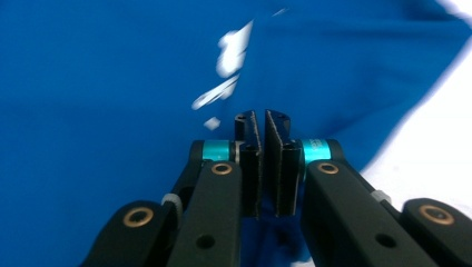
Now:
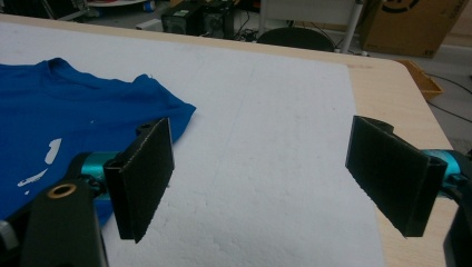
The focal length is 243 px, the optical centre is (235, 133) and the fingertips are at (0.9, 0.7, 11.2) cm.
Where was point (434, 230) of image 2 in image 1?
out of view
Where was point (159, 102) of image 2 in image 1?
[397, 4]
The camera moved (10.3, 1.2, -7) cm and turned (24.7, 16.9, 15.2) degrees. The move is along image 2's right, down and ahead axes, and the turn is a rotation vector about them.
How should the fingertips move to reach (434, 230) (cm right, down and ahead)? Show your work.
Same point in image 1: out of view, so can't triangulate
Estimated depth ≈ 17.3 cm
Right of the camera ≈ 14.3 cm
Down from the camera ≈ 7.0 cm
From the fingertips = (right, down, depth) - fingertips = (14.3, 7.0, 17.3) - (0.9, 0.7, 11.2) = (13.4, 6.3, 6.1) cm
Between the fingers? no
